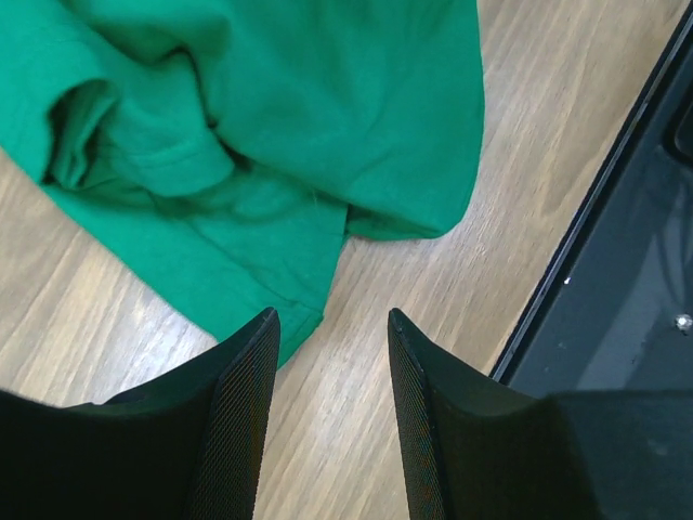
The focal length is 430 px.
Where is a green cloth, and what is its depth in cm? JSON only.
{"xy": [220, 138], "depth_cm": 17.0}
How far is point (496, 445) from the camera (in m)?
0.047
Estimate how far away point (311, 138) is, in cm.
16.6
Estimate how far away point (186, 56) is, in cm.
15.9
